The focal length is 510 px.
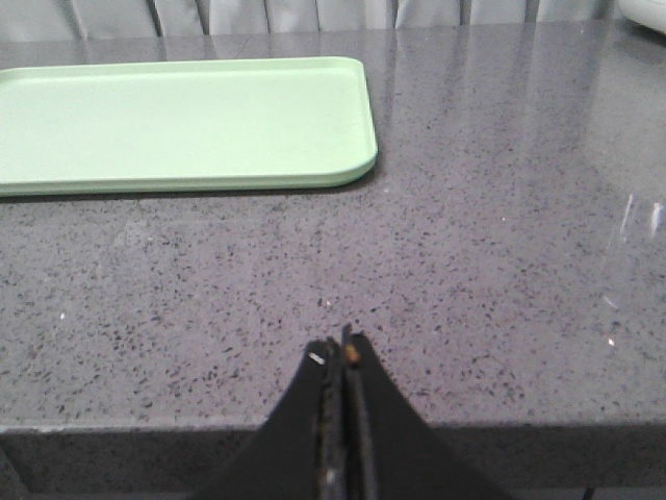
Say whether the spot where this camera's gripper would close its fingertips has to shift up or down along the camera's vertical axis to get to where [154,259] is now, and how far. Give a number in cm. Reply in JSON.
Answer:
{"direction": "up", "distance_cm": 2.1}

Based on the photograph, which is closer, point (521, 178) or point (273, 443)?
point (273, 443)

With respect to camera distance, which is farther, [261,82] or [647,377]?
[261,82]

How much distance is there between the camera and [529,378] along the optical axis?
0.183m

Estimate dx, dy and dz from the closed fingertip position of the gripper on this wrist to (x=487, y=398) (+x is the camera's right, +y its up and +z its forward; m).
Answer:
(0.051, -0.023, 0.060)

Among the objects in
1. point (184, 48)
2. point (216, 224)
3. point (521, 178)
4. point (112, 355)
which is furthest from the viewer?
point (184, 48)

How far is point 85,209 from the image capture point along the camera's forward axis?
299 mm

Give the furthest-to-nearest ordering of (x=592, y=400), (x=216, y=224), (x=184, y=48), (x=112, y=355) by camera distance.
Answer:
(x=184, y=48) > (x=216, y=224) > (x=112, y=355) > (x=592, y=400)

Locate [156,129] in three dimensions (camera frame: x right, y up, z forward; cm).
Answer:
(-13.2, 8.2, 39.2)

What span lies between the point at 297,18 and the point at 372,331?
23.37 inches

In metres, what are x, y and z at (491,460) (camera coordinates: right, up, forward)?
(0.055, -0.075, 0.175)

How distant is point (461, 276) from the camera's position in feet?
0.767

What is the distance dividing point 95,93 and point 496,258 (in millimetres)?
400

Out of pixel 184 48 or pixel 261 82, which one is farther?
pixel 184 48

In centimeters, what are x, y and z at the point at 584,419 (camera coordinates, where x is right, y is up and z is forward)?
(8.3, -5.9, 16.9)

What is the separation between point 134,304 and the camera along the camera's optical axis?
0.743 ft

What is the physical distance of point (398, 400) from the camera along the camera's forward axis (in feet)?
0.280

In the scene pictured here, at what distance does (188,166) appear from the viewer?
1.114 ft

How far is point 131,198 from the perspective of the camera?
309mm

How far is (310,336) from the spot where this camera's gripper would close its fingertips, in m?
0.089

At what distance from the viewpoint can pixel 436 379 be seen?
0.185 metres

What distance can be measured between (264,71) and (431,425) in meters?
0.431

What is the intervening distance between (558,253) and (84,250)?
0.235m

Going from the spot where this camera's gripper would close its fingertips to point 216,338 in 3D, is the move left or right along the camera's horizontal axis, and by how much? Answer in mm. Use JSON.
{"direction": "left", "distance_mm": 48}

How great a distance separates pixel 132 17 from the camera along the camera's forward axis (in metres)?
0.703

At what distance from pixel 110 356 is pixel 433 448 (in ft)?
0.536

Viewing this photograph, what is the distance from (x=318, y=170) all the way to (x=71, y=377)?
0.188 meters
